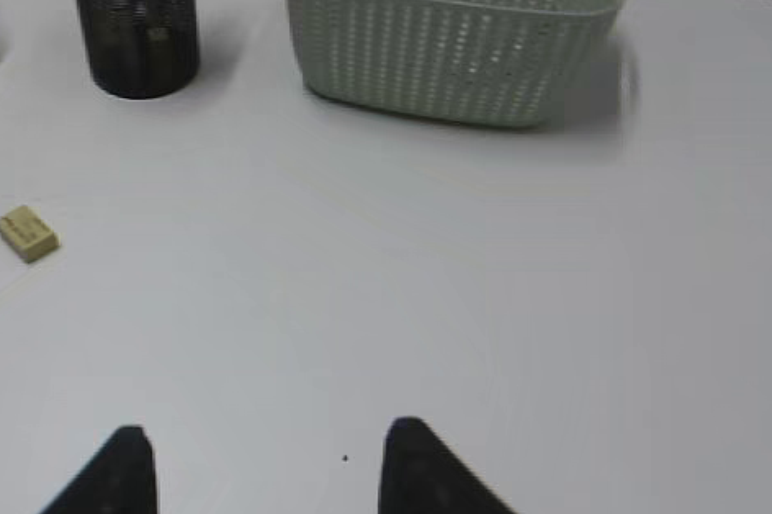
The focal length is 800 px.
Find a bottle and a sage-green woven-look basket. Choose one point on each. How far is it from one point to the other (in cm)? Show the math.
Bottle: at (136, 2), depth ≈ 48.5 cm
Sage-green woven-look basket: at (475, 40), depth ≈ 45.1 cm
Offset across the image ≈ 19.8 cm
Depth offset = 48.5 − 45.1 = 3.4 cm
Straight-line distance = √(offset across the image² + depth offset²) = √(19.8² + 3.4²) = 20.1 cm
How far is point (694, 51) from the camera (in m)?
0.559
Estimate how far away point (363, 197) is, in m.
0.472
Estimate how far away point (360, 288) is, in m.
0.428
